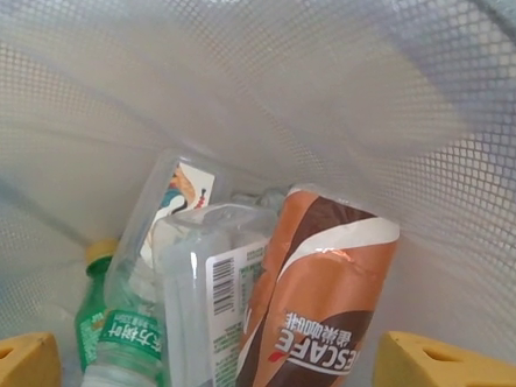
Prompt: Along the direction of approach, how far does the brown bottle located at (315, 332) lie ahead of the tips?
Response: 8 cm

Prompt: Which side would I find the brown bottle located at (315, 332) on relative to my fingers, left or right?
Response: Right

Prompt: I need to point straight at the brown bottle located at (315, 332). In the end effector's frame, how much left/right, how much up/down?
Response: Right by 4 cm, down by 7 cm

